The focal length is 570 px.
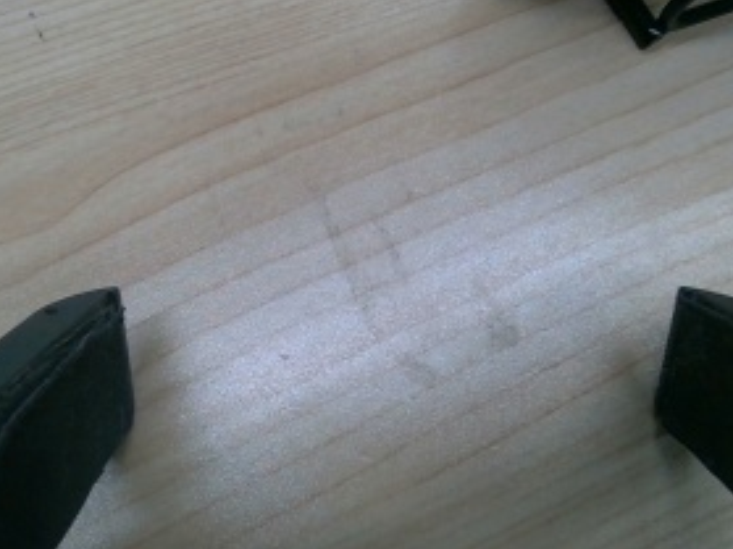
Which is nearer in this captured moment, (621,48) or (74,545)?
(74,545)

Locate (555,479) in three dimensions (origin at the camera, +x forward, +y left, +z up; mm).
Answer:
(100, -32, -35)

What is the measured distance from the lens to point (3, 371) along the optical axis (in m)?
0.06

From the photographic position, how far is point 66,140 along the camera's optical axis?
0.12 m

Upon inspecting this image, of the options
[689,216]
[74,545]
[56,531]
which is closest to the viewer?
[56,531]

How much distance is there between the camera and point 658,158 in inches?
4.68

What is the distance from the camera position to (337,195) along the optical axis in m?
0.11

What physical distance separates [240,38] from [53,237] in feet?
0.19

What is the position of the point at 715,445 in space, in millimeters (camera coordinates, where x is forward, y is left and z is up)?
(82, -48, -24)

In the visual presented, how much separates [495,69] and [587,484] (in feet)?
0.28

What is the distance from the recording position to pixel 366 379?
103 millimetres

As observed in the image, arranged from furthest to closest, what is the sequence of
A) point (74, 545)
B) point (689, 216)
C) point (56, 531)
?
point (689, 216) > point (74, 545) > point (56, 531)

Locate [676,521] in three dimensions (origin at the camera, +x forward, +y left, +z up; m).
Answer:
(0.098, -0.052, -0.042)

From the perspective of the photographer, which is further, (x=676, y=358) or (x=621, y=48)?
(x=621, y=48)

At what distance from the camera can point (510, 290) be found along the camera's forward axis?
110 millimetres

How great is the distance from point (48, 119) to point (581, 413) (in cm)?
12.1

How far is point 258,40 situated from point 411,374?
79mm

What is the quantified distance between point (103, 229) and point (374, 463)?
0.07m

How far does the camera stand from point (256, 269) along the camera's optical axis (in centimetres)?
10.9

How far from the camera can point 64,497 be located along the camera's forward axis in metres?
0.07

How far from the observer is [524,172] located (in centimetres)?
11.7

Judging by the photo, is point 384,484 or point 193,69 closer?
point 384,484

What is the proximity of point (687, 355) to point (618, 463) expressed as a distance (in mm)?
26
